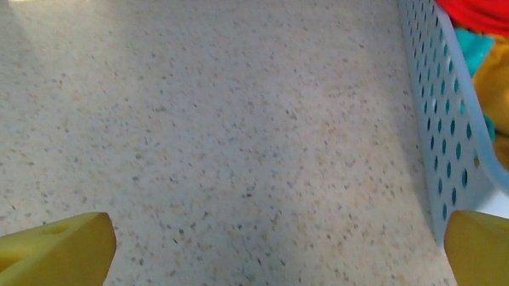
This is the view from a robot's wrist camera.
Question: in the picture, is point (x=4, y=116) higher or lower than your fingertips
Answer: higher

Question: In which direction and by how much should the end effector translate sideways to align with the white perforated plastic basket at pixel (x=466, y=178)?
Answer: right 0.081 meters

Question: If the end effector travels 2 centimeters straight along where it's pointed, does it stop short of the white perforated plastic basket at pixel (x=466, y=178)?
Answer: yes

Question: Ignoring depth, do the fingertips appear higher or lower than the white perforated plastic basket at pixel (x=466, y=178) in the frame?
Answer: lower

